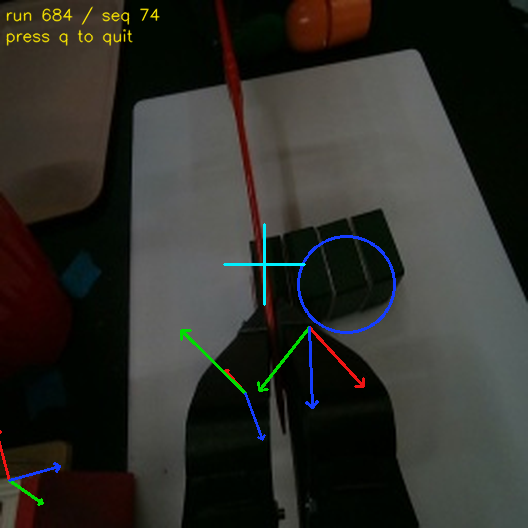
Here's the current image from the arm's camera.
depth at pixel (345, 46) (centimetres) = 28.9
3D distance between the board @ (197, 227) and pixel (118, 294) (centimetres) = 6.2
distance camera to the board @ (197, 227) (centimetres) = 22.6
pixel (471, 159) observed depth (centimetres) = 23.5
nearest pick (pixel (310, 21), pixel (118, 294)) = pixel (118, 294)
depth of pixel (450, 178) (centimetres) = 22.9
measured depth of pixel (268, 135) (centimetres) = 25.3
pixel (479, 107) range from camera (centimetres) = 25.4
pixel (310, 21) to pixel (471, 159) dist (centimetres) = 15.0
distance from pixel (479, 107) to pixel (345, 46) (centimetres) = 11.9
